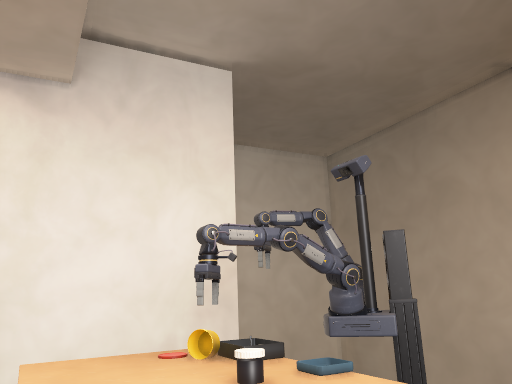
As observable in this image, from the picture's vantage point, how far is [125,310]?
2513 millimetres

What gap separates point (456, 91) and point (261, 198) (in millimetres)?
2273

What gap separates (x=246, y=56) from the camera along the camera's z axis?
3.13 metres

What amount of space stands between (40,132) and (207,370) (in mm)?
1886

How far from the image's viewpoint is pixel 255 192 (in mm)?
4933

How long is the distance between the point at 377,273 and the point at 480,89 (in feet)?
6.76

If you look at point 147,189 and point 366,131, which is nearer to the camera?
point 147,189

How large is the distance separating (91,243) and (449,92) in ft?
10.58

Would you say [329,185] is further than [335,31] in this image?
Yes

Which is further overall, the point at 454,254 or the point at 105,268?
the point at 454,254

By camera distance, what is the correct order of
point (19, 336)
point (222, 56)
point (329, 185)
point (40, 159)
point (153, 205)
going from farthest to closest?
point (329, 185) → point (222, 56) → point (153, 205) → point (40, 159) → point (19, 336)

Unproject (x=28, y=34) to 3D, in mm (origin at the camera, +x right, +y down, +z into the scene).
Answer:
(-1139, -789, 2154)

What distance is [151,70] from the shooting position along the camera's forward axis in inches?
115.41

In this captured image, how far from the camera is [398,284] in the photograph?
6.032 ft

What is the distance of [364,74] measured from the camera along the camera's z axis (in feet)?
11.35

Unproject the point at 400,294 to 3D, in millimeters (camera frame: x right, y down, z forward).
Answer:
(614, 436, 1828)

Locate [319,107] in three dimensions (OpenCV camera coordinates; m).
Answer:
(0.598, -0.795, 4.048)

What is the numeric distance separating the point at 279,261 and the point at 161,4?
311.8 cm

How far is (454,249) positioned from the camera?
148.36 inches

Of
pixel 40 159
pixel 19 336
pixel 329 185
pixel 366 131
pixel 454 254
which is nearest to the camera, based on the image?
pixel 19 336

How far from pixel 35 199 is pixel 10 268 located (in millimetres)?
394

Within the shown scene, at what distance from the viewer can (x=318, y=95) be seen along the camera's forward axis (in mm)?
3800

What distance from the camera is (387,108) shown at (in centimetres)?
412.8
